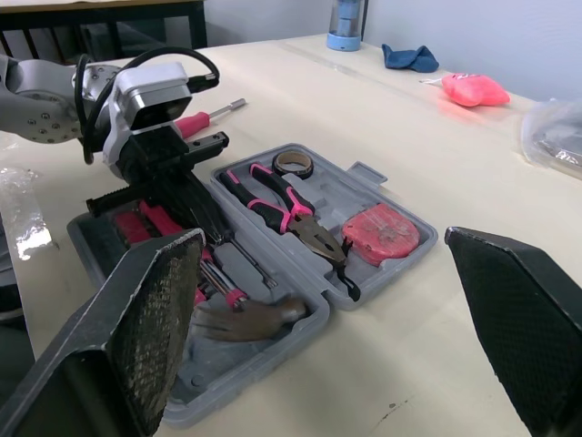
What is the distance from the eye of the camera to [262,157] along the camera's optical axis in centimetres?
37.5

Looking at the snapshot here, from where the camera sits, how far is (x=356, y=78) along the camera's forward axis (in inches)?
25.93

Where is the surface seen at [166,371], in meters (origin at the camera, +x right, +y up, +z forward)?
(-0.026, -0.031, 0.073)

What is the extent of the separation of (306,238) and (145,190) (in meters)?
0.137

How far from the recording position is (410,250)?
28.3cm

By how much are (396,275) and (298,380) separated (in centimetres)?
10.7

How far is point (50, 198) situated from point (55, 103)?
3.88 inches

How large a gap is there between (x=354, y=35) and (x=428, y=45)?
0.162m

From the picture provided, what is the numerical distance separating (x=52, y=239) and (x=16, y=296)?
0.050m

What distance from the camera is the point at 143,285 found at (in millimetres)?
65

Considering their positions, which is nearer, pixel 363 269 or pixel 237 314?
pixel 237 314

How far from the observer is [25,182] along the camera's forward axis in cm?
35.6

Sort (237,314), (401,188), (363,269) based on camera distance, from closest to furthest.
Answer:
(237,314)
(363,269)
(401,188)

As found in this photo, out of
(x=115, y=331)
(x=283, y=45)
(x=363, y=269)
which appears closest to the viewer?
(x=115, y=331)

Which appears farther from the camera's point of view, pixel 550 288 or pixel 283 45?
pixel 283 45

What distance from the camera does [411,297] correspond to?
26.4 centimetres

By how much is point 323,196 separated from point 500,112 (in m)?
0.405

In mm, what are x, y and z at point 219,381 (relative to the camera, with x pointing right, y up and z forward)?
(-41, -90, 196)

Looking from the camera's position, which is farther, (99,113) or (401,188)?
(401,188)

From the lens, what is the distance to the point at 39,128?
29.5 centimetres

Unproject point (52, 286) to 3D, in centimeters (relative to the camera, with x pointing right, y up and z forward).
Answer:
(-17.7, -4.9, 25.8)

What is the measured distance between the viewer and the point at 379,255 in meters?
0.277

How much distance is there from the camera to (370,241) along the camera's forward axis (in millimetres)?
284
